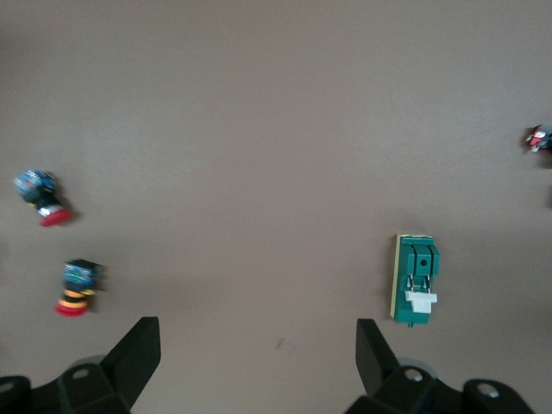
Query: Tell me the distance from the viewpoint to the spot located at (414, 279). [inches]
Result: About 17.5 inches
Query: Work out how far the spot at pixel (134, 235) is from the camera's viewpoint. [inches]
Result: About 19.2 inches
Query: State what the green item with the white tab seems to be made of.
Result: It seems to be made mostly of plastic.
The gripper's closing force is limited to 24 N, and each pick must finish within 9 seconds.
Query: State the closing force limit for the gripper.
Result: 24 N
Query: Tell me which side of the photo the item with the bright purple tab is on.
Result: No purple tab is visible; the green item on the right has a white tab.
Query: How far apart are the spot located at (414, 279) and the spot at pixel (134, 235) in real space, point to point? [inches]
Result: About 15.7 inches
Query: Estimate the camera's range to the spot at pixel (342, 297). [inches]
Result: About 19.4 inches
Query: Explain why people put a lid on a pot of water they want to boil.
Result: A lid traps heat and steam, so the water boils sooner.
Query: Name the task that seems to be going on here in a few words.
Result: Picking up small parts
